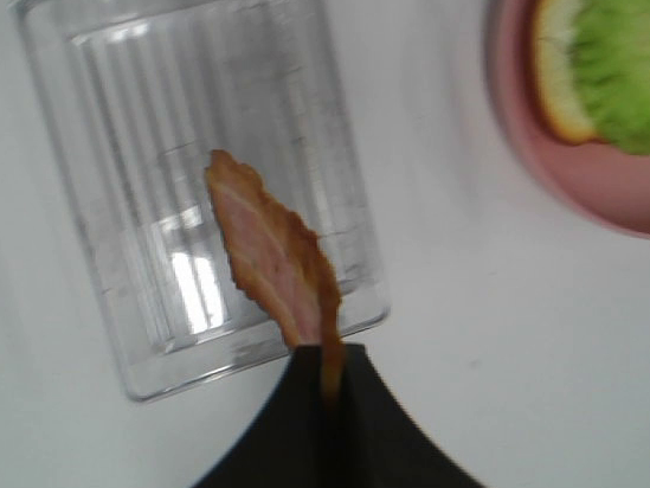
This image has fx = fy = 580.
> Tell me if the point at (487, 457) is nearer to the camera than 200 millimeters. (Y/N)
N
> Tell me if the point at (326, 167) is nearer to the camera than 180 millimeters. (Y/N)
N
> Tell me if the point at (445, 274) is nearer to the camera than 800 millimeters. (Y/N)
Y
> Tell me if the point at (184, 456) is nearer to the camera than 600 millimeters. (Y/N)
Y
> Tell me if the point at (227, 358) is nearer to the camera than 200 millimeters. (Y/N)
N
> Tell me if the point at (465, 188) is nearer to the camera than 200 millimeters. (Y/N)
N
